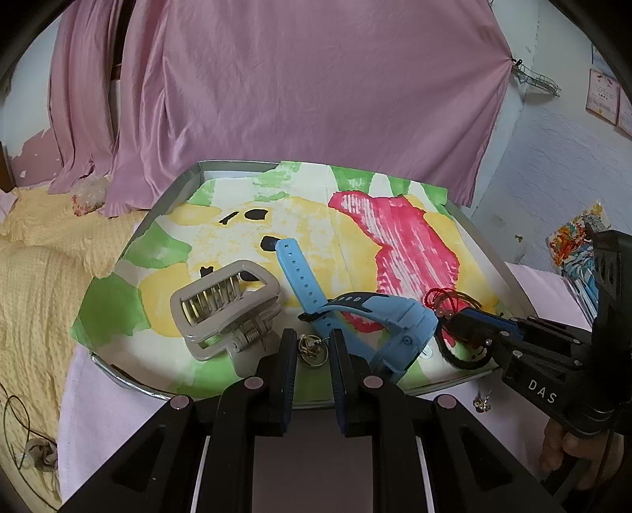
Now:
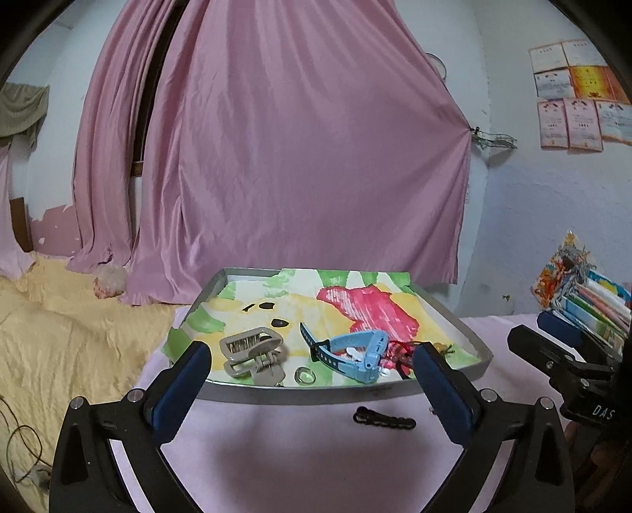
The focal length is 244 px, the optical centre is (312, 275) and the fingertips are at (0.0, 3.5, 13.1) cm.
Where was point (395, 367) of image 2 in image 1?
[434, 334]
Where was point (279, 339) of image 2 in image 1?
[272, 293]
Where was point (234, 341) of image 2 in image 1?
[195, 293]
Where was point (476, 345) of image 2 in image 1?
[525, 308]
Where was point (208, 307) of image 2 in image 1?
[168, 221]
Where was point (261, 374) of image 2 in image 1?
[246, 355]
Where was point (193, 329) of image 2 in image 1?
[138, 266]
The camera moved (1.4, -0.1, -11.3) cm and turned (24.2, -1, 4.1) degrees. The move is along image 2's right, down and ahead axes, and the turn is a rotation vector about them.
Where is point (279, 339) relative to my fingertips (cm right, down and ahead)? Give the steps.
Match in image 1: (272, 293)
Lens distortion: small
Corrected for the turn = (272, 293) rotated by (-24.2, 1, -4.1) degrees = (277, 410)
Shift in y = 410 - 339 = 71 px
Pixels from centre = 410 - 275 = 135 px
Depth = (focal length * move down - pixels from centre * move ahead) / shift = (244 * (-0.1) - 135 * (-11.3)) / 71 = (-24.4 - (-1525.5)) / 71 = 1501.1 / 71 = 21.1 cm
Right of the camera ~ -3.0 cm
Down from the camera ~ 5.7 cm
Offset = (right, down, depth) - fingertips = (-3.0, 5.7, 21.1) - (0.0, 3.5, 13.1) = (-3.0, 2.2, 8.0) cm
Between the fingers? no
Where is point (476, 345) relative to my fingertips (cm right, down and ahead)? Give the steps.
Match in image 1: (525, 308)
Lens distortion: too large to triangulate
Depth ~ 25.5 cm
Right of the camera ~ 21.5 cm
Down from the camera ~ 9.2 cm
Offset = (right, down, depth) - fingertips = (21.5, 9.2, 25.5) - (0.0, 3.5, 13.1) = (21.5, 5.7, 12.4) cm
Between the fingers? no
